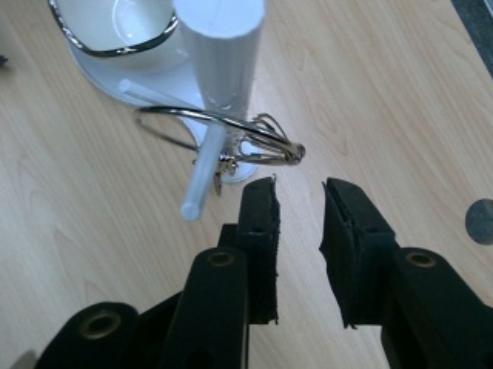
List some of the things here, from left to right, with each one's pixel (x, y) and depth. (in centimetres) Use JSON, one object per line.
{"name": "white cup", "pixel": [122, 34], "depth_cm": 30.3}
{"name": "metal ring", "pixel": [151, 43], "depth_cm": 24.1}
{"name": "black plastic part", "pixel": [210, 322], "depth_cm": 6.6}
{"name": "white cylindrical stand", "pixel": [221, 37], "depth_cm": 7.1}

